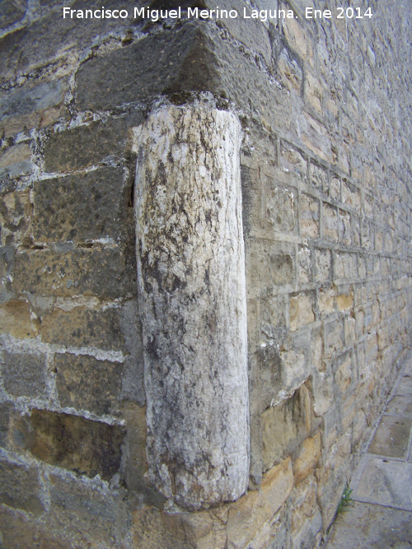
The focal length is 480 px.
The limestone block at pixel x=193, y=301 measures 0.31 meters across.
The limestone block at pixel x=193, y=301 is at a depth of 1.38 meters.
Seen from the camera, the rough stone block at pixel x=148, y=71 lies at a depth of 1.51 meters.
